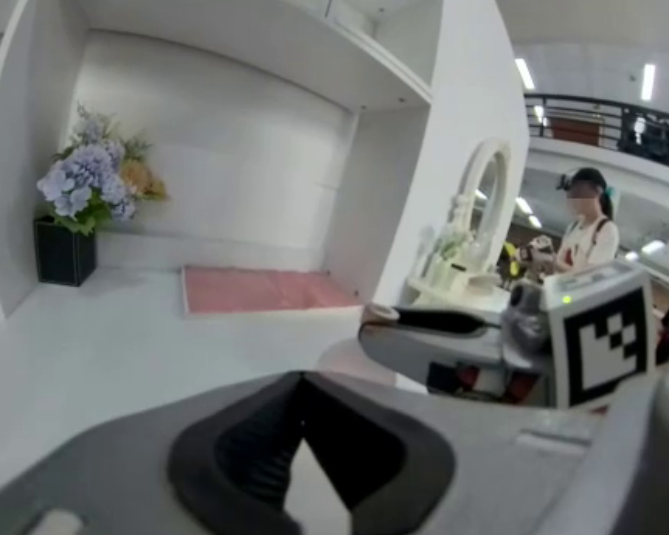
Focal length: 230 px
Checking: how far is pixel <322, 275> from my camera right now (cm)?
94.5 cm
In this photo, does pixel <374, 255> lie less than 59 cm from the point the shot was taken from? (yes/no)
no
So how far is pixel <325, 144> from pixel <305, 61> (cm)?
31.2 cm
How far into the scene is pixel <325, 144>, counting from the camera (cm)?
80.6 cm
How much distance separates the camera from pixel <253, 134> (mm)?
651 mm
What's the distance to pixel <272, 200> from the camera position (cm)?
77.9 cm
